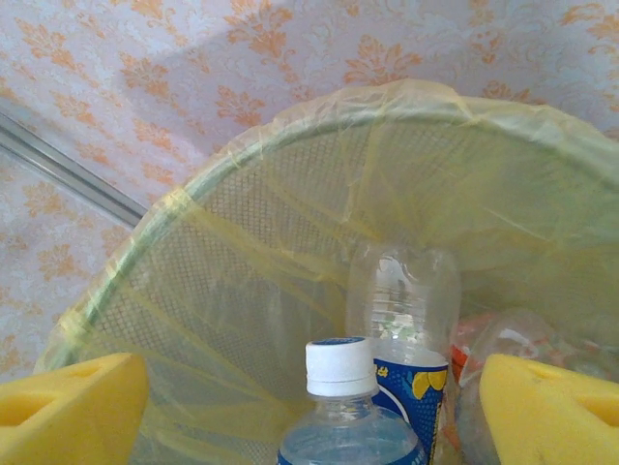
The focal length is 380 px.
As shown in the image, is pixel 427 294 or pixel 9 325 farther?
pixel 9 325

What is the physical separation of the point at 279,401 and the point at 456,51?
0.280 meters

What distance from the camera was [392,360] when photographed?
0.624ft

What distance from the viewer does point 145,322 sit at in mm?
213

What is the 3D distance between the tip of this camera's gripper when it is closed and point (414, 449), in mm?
86

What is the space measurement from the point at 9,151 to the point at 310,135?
1.714 ft

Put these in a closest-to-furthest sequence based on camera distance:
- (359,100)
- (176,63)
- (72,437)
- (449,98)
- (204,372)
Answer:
(72,437) < (449,98) < (359,100) < (204,372) < (176,63)

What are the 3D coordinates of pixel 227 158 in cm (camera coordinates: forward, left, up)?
(20.0, 4.5, 3.8)

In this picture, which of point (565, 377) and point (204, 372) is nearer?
point (565, 377)

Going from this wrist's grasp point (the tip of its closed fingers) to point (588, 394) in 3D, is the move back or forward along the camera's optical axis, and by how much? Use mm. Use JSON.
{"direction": "back", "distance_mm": 23}

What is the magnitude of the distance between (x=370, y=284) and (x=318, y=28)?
0.177 meters

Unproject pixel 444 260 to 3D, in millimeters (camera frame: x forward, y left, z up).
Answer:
(213, -74, -17)

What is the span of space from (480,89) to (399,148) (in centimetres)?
14.4

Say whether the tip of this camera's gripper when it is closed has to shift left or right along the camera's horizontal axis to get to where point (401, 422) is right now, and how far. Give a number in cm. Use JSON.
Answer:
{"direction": "right", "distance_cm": 3.7}

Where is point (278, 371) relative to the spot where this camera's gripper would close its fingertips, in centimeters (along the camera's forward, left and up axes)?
(19.6, 2.7, -7.4)

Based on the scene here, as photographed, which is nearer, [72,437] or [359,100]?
[72,437]

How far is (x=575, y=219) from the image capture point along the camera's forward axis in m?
0.115

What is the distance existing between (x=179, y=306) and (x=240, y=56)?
0.199m

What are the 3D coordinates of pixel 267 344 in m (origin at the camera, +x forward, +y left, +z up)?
(0.276, 0.034, -0.084)

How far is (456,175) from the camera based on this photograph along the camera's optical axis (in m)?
0.154

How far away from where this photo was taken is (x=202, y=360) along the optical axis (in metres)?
0.239

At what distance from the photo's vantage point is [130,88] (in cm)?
37.2

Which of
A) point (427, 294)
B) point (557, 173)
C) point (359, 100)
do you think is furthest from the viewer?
point (427, 294)

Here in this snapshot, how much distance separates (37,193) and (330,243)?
0.506 meters

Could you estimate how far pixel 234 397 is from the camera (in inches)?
10.18

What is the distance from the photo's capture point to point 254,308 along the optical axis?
0.259 metres

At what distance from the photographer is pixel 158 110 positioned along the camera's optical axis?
0.392m
